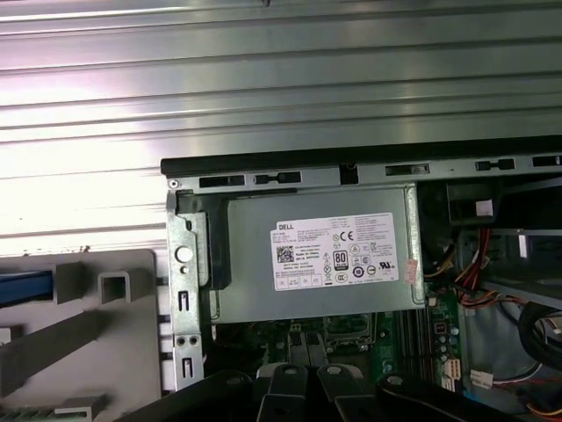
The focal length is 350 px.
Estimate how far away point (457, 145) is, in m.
0.209
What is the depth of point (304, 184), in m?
0.208
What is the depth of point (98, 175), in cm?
37.7
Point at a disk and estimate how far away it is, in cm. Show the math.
Position in the image: (22, 287)
Opposite edges: (25, 272), (27, 302)
Apparent span = sqrt((27 - 25)**2 + (302 - 272)**2) = 30 px
Real span ~ 2.6 cm
Depth = focal length * real span / apparent span = 350 * 2.6 / 30 = 30.3 cm
